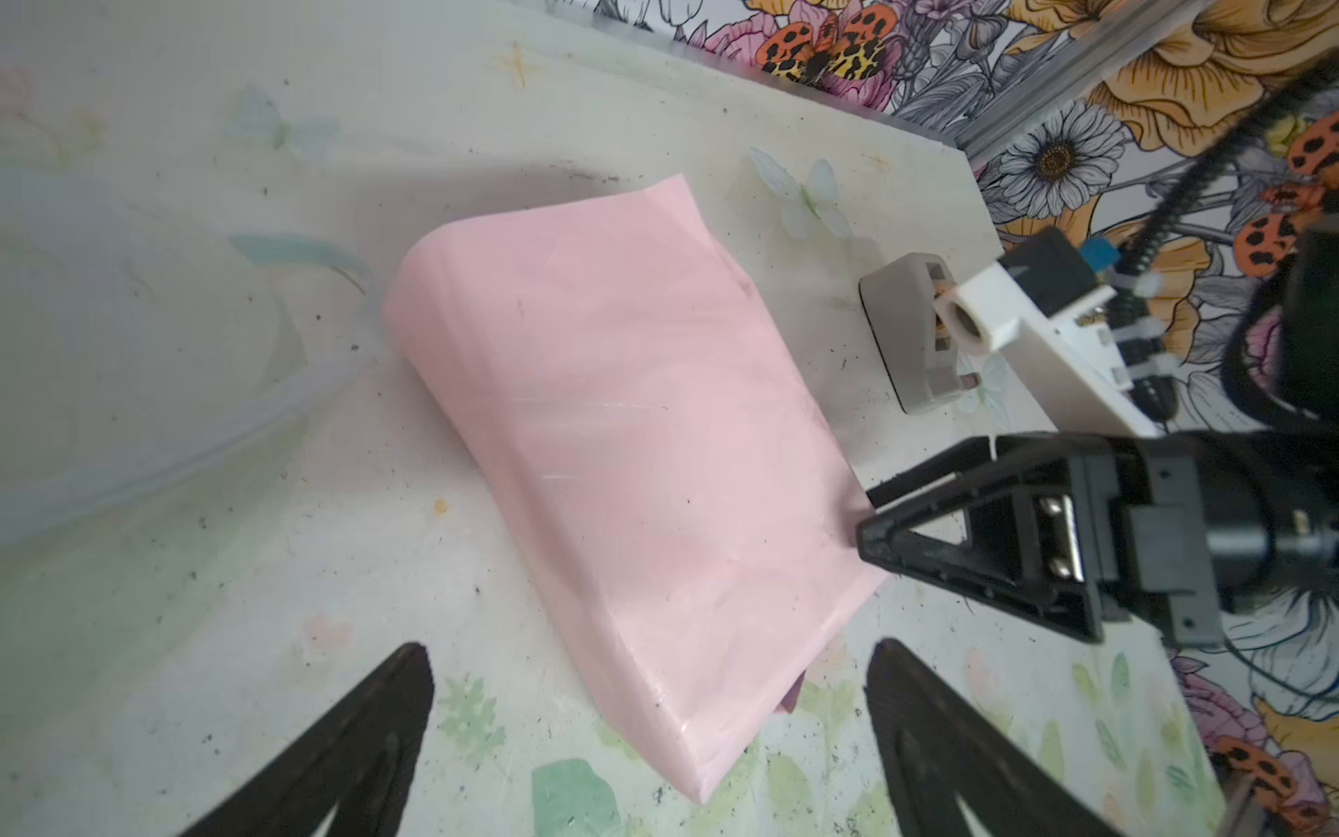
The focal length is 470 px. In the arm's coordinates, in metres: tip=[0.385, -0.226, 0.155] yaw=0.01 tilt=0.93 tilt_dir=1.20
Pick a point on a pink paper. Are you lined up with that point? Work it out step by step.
Pink paper: pixel (583, 329)
Where the gripper would land if lowered vertically: (507, 636)
Error right in the image ≈ 0.004 m
Error up in the image ≈ 0.109 m
Image right, in the arm's axes = (cos(yaw), sin(yaw)) = (cos(0.01), sin(0.01)) = (1.000, 0.010)
Image up, in the arm's axes = (-sin(yaw), cos(yaw)) = (-0.010, 1.000)
Move = error right * image right + error up * image up = 0.004 * (1.000, 0.010) + 0.109 * (-0.010, 1.000) = (0.003, 0.109) m
Target = tip + move = (0.385, -0.226) + (0.003, 0.109) = (0.388, -0.117) m
Distance to move = sqrt(0.003^2 + 0.109^2) = 0.109 m
Lined up (within 0.02 m)? 0.109 >= 0.02, so no
